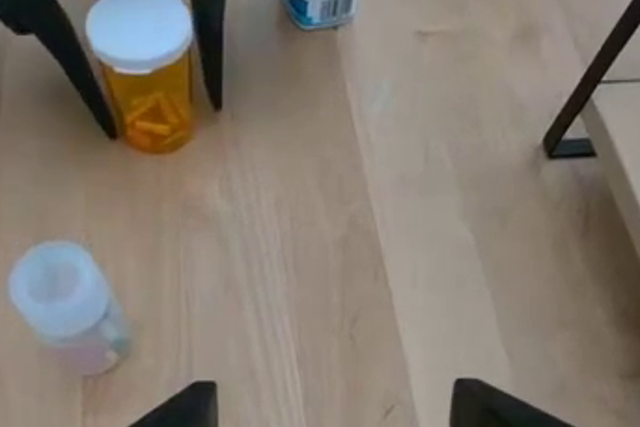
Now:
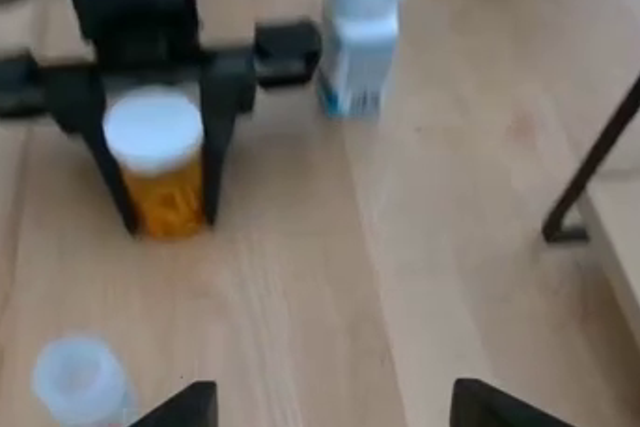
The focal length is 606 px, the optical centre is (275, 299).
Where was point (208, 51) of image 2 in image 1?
out of view
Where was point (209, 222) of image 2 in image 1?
[196, 133]
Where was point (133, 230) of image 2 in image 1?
[115, 141]
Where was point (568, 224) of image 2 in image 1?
[570, 136]
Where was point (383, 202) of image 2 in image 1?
[379, 111]
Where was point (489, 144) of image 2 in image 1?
[492, 51]
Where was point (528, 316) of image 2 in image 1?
[526, 230]
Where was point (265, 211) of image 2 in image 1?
[255, 120]
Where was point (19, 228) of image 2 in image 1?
out of view
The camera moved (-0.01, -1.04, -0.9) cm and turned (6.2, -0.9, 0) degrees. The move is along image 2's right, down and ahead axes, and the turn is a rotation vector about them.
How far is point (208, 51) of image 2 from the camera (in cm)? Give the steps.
In image 1: out of view, so can't triangulate
Depth ≈ 31.6 cm
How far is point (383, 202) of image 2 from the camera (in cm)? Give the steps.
In image 1: (379, 111)
Lens distortion: small
Corrected for the turn = (379, 111) rotated by (-6.2, 0.9, 0) degrees = (386, 180)
Disparity in y = 180 − 202 = -22 px
Pixels from centre = 180 − 299 = -119 px
Depth = (focal length × move down − pixels from centre × move ahead) ÷ disparity = (606 × (-1.04) − (-119) × (-0.9)) ÷ (-22) = (-630.24 − 107.1) ÷ (-22) = -737.34 ÷ (-22) = 33.5 cm
